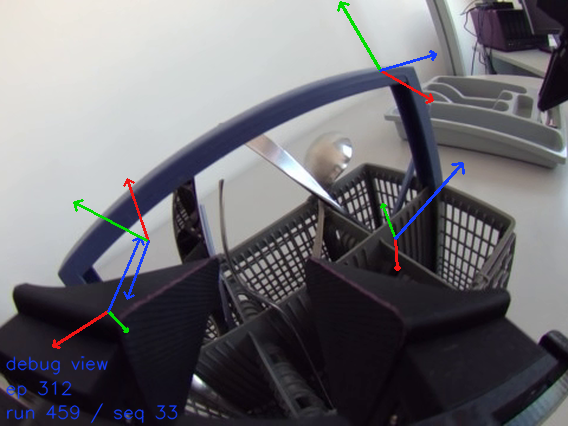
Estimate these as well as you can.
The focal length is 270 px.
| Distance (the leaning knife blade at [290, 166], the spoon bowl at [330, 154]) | 0.043 m |
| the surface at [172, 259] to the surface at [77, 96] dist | 0.417 m |
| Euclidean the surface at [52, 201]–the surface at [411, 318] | 0.691 m |
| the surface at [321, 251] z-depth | 0.221 m |
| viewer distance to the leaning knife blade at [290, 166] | 0.202 m |
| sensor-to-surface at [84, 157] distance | 0.469 m |
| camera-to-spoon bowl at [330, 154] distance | 0.223 m |
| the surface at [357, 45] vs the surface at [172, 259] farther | the surface at [357, 45] |
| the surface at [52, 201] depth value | 0.451 m |
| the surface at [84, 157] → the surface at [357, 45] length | 0.848 m |
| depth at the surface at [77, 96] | 0.414 m |
